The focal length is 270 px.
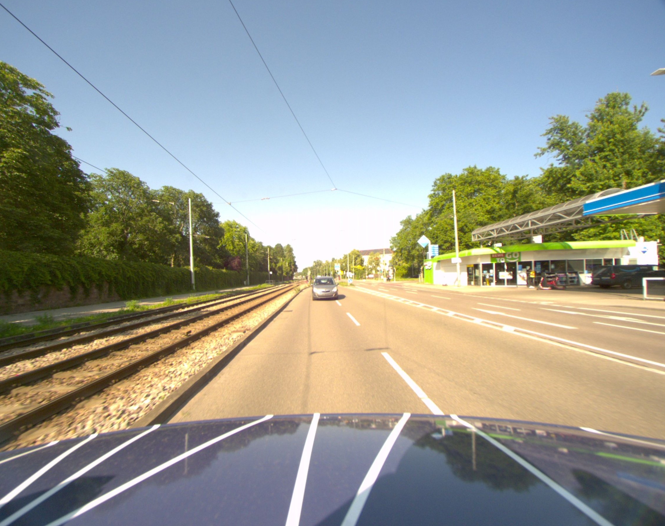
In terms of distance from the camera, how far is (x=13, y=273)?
11.3m

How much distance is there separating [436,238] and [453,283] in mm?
17257

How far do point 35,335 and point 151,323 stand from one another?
3.43 m

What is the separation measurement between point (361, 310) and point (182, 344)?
24.8 feet

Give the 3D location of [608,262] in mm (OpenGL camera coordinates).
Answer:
(25705, -47, -26613)

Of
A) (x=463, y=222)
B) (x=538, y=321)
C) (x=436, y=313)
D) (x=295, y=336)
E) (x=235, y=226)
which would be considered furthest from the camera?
(x=235, y=226)

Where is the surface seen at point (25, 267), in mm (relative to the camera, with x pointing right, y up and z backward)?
(-14629, -229, -11812)

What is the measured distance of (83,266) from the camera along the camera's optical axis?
596 inches

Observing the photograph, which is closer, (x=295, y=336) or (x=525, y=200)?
(x=295, y=336)

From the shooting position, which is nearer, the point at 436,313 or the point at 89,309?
the point at 436,313

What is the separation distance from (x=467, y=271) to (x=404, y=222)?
5268 centimetres

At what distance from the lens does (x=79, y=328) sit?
29.4ft

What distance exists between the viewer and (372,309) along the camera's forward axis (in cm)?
1269

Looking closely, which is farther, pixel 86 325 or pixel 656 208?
pixel 656 208

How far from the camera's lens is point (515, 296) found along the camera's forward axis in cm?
1939

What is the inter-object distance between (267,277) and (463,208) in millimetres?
51107

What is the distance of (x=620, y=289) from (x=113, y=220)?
153 ft

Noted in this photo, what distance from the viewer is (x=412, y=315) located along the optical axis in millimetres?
10800

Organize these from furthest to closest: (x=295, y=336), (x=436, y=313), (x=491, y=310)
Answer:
1. (x=491, y=310)
2. (x=436, y=313)
3. (x=295, y=336)

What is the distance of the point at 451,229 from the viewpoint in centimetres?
5455

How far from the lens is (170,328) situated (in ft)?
30.6

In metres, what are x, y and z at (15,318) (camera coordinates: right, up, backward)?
(-14.17, -2.47, -10.90)

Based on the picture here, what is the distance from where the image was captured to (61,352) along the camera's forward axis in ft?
19.9
